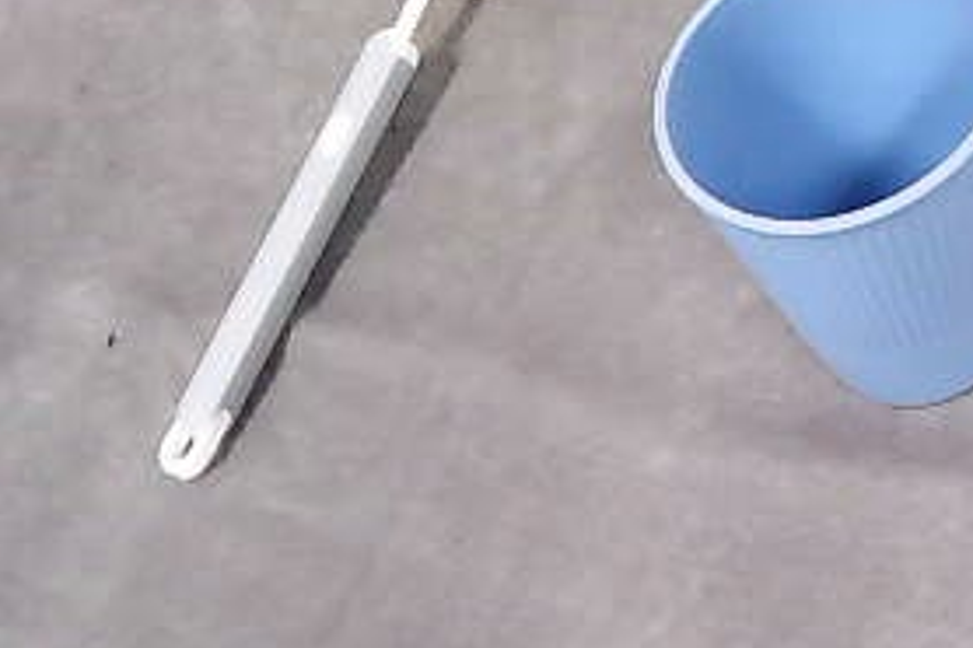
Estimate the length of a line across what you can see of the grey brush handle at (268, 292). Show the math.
Physical size ≈ 16.6 cm
Edge pixels: (175, 473), (402, 35)
Size in pixels = √((402 − 175)² + (473 − 35)²) = 493 px
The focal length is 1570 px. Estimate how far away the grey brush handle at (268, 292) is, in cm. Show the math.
Distance = focal length × physical size ÷ size in pixels = 1570 × 16.6 ÷ 493 = 52.9 cm
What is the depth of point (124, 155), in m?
0.57
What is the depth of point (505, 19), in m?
0.54
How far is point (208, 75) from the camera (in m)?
0.58
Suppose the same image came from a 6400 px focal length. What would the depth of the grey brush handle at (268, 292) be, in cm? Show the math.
Distance = focal length × physical size ÷ size in pixels = 6400 × 16.6 ÷ 493 = 215.5 cm
